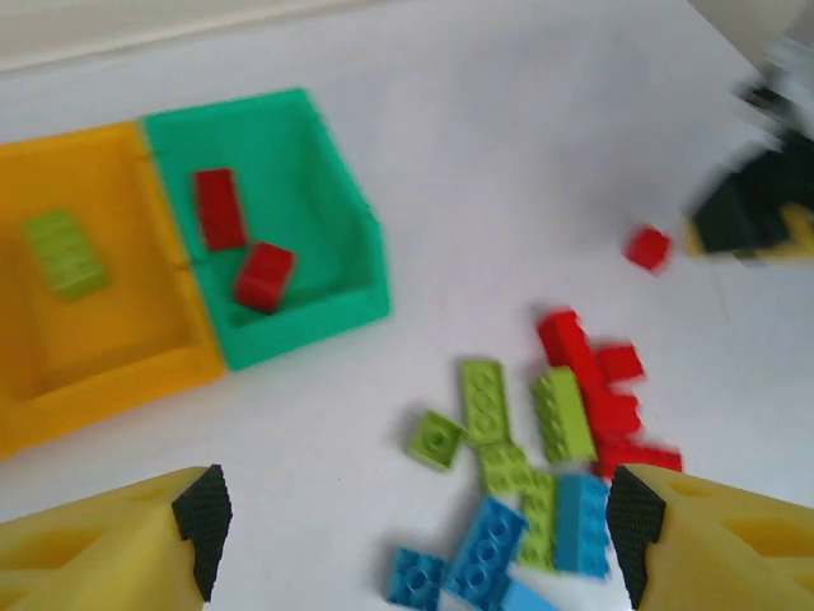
### From the camera, how far is the lime green brick at (561, 410)?
35.4 centimeters

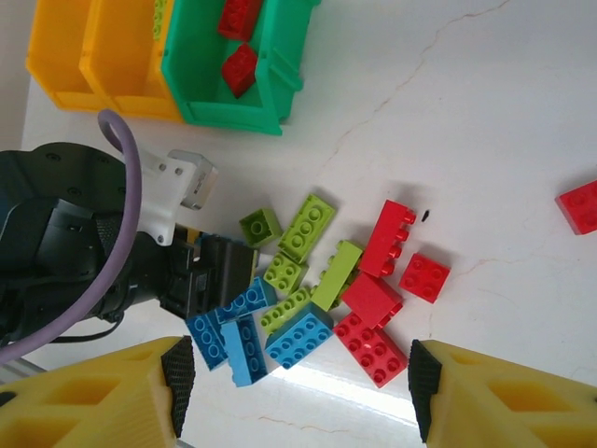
### From the camera, how far is the lime green lego at (315, 214)?
35.7 centimeters

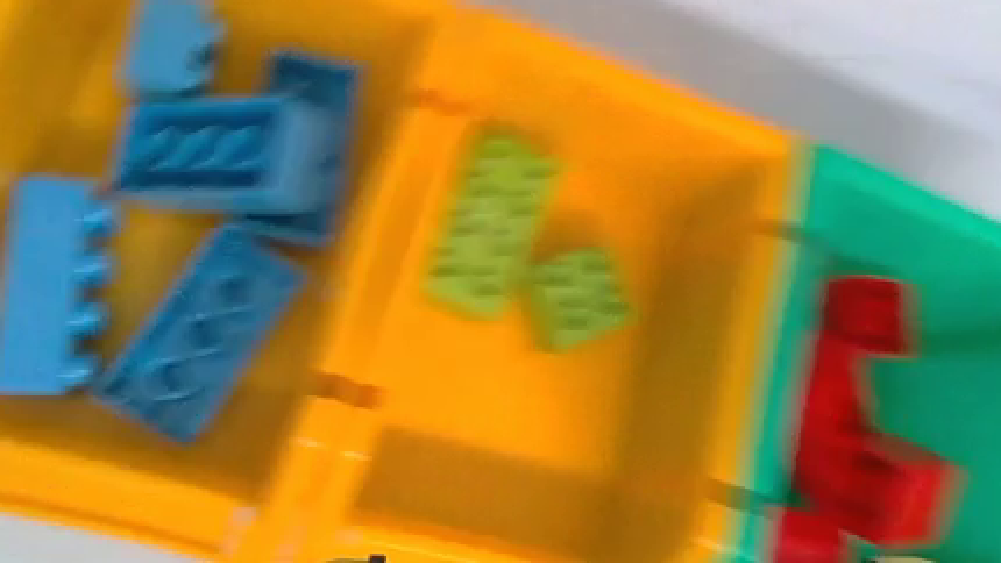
### From the camera, how far is the light blue hollow plastic brick at (189, 357)?
27.7 centimeters

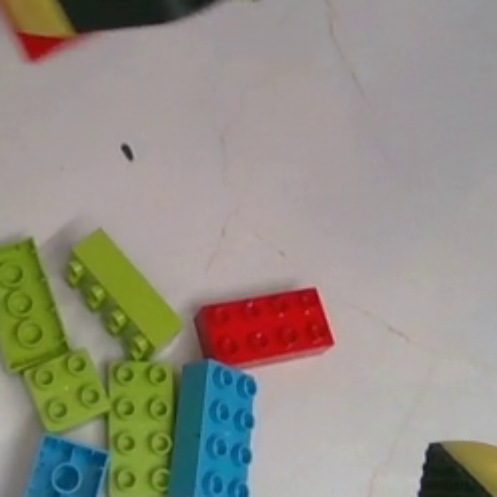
### From the camera, how far is the green brick at (111, 281)?
37.9 centimeters

